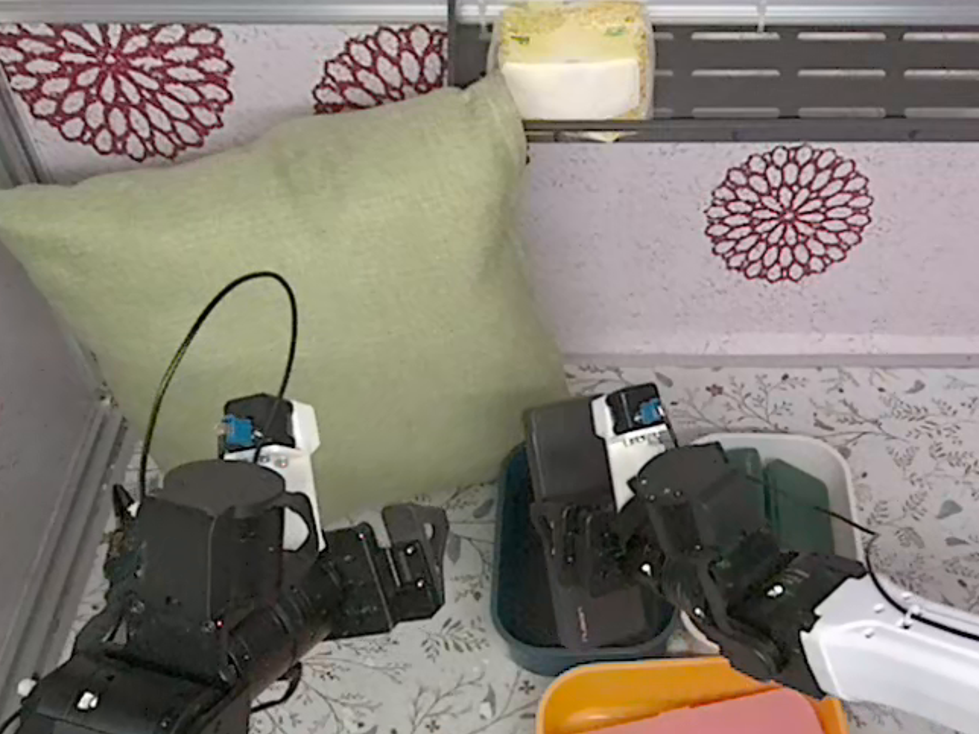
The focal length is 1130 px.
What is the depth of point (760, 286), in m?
1.225
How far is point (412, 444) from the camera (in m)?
0.992
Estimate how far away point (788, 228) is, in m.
1.172
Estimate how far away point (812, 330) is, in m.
1.272
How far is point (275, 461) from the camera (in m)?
0.638
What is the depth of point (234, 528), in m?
0.526
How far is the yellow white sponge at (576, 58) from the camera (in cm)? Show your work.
True span ≈ 12.2 cm
Edge pixels: (500, 58), (651, 58)
Apparent span = 651 - 500 = 151 px
Distance from the camera = focal length × true span / apparent span = 1130 × 12.2 / 151 = 91.3 cm
